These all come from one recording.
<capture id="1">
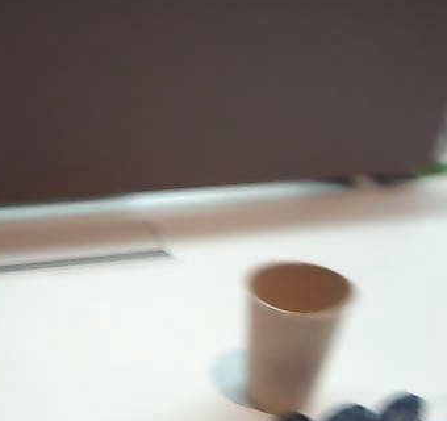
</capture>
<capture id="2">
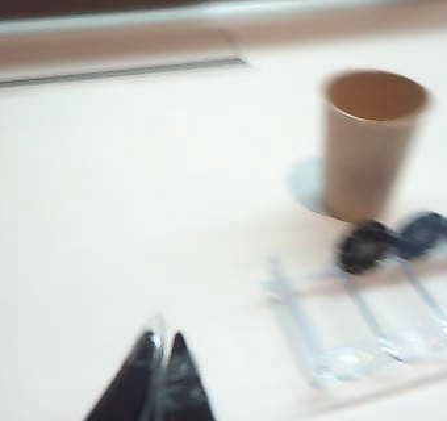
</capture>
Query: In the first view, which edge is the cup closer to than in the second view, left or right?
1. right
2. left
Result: 2
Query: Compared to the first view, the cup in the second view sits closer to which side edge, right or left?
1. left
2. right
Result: 2
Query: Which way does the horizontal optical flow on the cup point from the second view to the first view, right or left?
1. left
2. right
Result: 1
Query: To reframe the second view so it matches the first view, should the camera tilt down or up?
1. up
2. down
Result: 1
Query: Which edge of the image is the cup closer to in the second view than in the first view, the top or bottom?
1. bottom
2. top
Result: 2
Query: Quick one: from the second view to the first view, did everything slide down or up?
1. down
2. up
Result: 1
